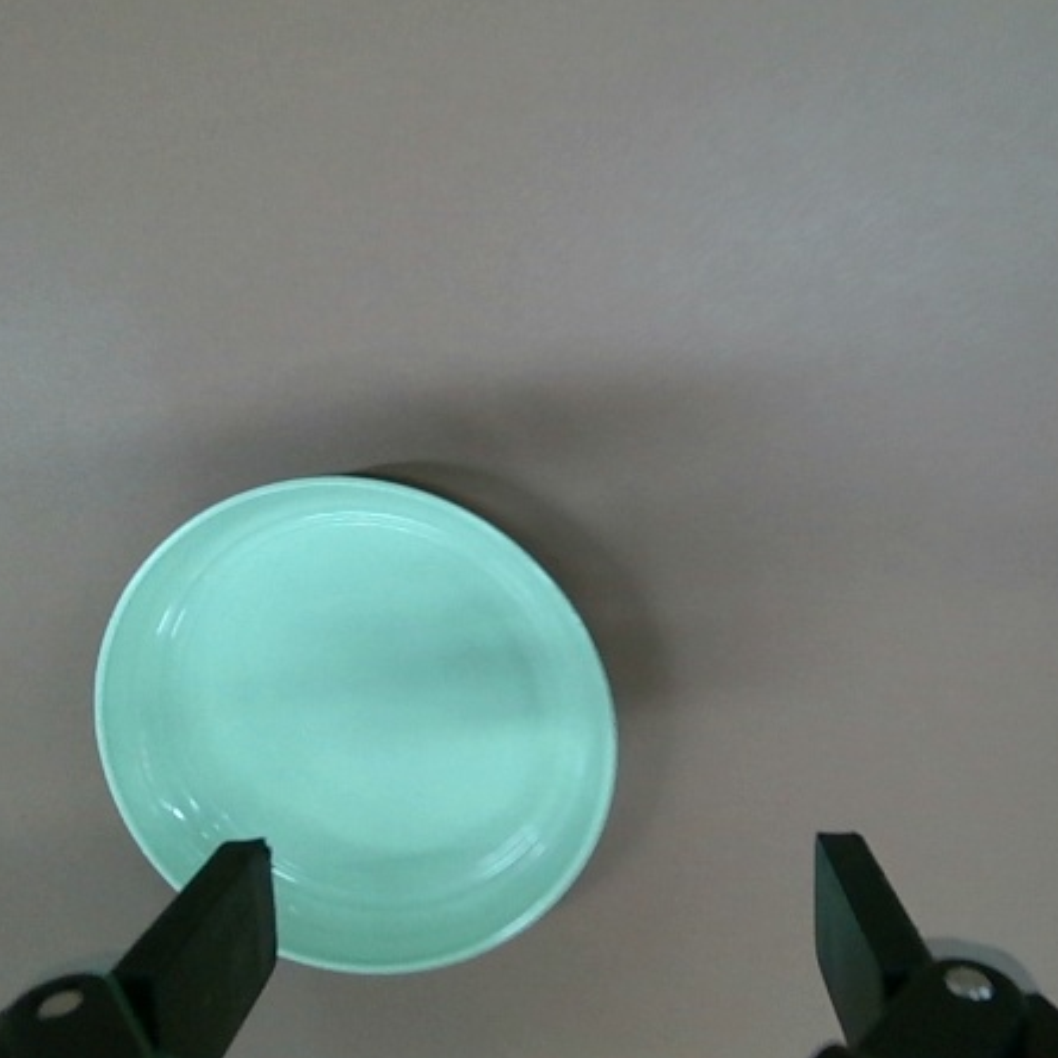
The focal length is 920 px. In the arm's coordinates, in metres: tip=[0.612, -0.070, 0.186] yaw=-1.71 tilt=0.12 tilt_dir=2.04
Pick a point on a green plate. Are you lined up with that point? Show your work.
Green plate: pixel (348, 678)
Where the gripper would land: (618, 584)
Error right in the image: about -0.107 m
Error up in the image: about -0.038 m
Image right, in the arm's axes = (cos(yaw), sin(yaw)) = (cos(-1.71), sin(-1.71)) = (-0.139, -0.990)
Image up, in the arm's axes = (-sin(yaw), cos(yaw)) = (0.990, -0.139)
Move = error right * image right + error up * image up = -0.107 * (-0.139, -0.990) + (-0.038) * (0.990, -0.139) = (-0.023, 0.111) m
Target = tip + move = (0.612, -0.070) + (-0.023, 0.111) = (0.589, 0.041) m
Distance to move = sqrt((-0.023)^2 + 0.111^2) = 0.113 m
Lined up (within 0.02 m)? 0.113 >= 0.02, so no
